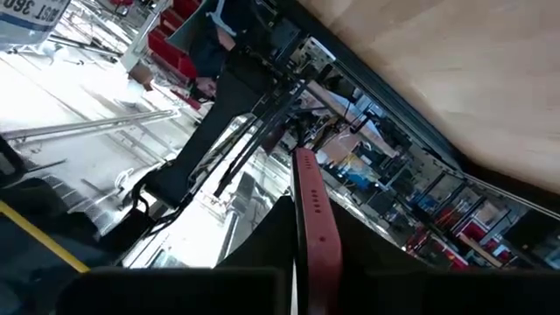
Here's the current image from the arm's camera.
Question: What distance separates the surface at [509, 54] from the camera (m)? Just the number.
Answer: 0.185

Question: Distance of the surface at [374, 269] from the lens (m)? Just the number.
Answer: 0.056

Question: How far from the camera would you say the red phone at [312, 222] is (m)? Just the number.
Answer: 0.075

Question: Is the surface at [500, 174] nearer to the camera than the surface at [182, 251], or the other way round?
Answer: surface at [500, 174]

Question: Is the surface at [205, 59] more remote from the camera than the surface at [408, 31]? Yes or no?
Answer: Yes.

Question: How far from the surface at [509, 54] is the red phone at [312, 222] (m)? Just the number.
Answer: 0.200

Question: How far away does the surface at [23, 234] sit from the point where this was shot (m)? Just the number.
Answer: 0.130

